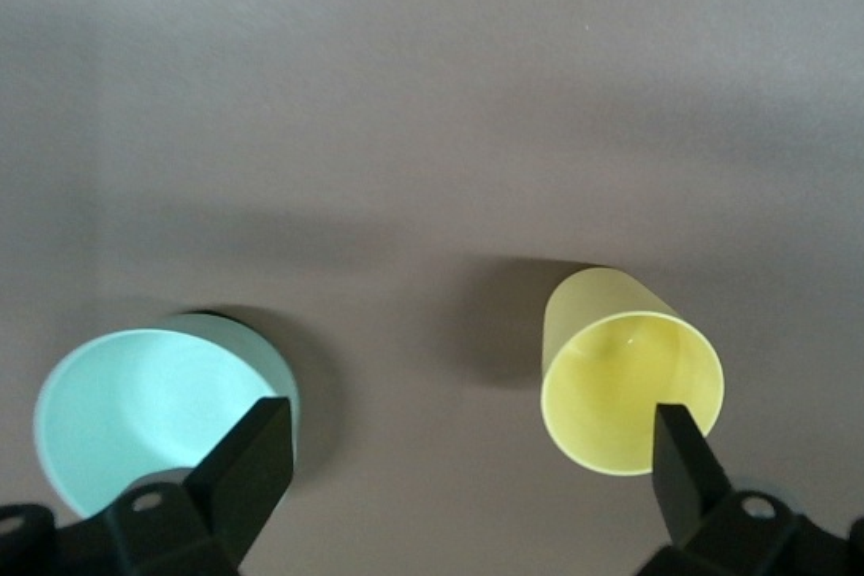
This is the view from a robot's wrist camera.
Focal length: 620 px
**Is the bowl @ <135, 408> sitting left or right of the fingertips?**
left

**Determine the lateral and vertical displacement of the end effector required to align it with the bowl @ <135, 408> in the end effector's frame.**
0.194 m to the left / 0.063 m down

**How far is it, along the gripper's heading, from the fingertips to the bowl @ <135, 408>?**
0.161 m

